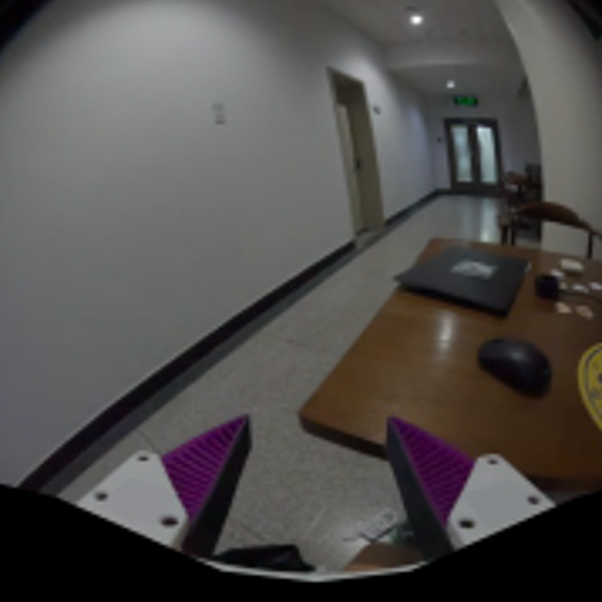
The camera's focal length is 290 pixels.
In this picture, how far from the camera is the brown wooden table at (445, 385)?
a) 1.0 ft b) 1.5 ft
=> a)
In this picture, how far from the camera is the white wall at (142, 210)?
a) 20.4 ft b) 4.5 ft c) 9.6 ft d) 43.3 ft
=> b)
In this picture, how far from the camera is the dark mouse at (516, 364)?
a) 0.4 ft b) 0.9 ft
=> b)
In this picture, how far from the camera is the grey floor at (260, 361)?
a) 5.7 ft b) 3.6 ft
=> a)
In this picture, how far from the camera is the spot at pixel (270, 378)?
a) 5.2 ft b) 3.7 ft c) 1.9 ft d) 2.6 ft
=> a)
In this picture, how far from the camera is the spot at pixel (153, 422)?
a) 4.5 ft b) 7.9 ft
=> a)
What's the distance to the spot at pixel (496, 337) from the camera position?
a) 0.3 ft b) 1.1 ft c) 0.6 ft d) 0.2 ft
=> b)
